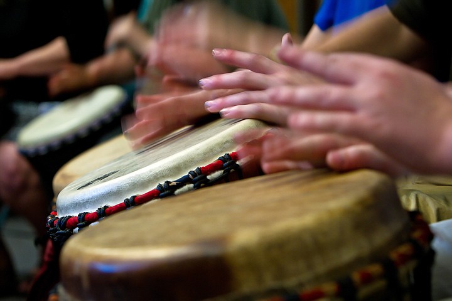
Which sits in front relative to the camera, the djembe drum at [153, 174] or the smaller drum in background at [71, 129]?
=> the djembe drum
